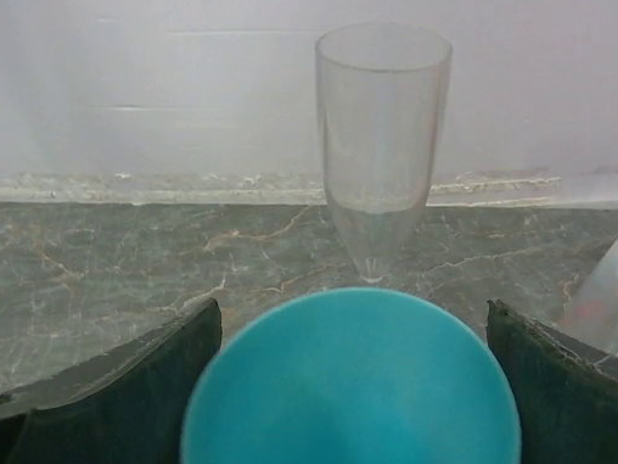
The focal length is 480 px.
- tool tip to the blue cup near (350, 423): 1.3 in
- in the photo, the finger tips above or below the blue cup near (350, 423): above
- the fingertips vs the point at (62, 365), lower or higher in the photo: higher
